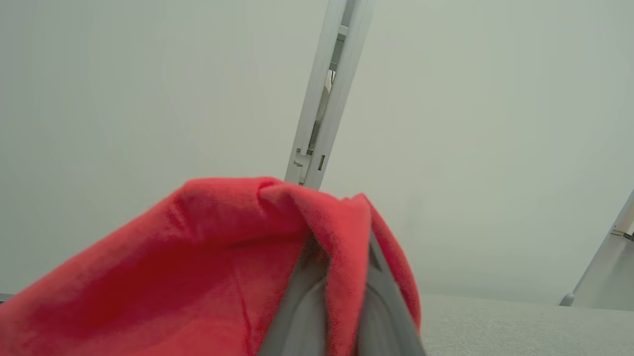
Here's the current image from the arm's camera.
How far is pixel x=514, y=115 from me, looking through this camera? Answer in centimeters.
80.5
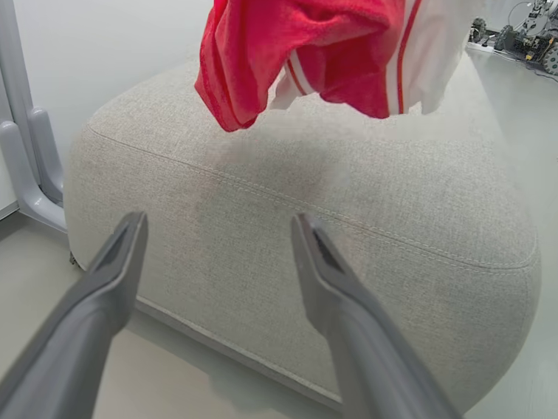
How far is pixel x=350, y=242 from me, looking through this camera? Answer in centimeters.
35.2
